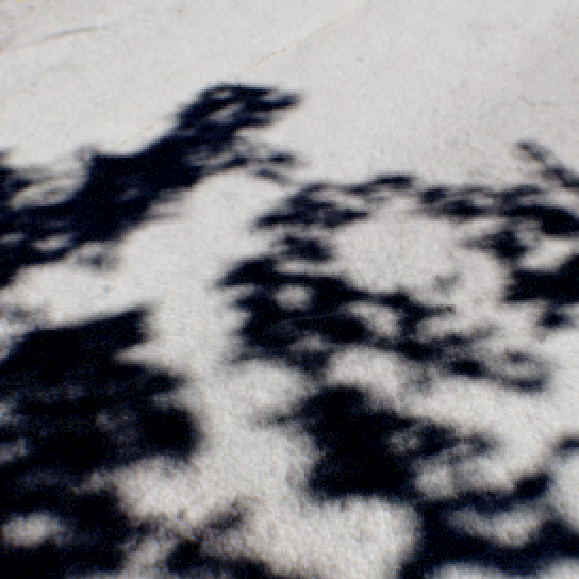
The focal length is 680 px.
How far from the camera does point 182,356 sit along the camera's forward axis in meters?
3.47

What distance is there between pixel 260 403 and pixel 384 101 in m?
2.82

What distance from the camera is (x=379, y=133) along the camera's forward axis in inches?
188

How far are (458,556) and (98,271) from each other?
2439mm

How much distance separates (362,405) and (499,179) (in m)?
2.00

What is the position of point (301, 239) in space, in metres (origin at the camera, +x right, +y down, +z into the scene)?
(0.09, -0.29, 4.03)

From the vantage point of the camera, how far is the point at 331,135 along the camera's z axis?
15.7 ft

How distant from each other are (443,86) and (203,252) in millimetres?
2478

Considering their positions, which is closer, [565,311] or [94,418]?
[94,418]

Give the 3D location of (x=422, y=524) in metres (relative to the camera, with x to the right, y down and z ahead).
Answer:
(0.55, 0.97, 2.74)

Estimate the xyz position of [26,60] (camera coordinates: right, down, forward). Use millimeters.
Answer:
(-2013, -1793, 5729)

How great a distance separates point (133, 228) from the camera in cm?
418

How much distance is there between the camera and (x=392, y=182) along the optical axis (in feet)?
14.3

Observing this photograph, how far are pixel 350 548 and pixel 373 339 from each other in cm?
110

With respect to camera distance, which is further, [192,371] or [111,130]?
[111,130]

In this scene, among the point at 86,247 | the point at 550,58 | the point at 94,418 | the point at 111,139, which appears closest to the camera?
the point at 94,418

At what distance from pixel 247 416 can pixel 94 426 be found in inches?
26.7

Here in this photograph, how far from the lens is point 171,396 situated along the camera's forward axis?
330 centimetres

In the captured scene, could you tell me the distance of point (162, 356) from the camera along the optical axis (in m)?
3.48

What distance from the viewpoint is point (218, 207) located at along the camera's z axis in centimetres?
428

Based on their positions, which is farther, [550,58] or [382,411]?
[550,58]

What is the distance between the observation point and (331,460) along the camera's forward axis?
2.98 metres

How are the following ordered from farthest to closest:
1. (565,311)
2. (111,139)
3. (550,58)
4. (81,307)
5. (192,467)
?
(550,58) > (111,139) > (81,307) > (565,311) > (192,467)
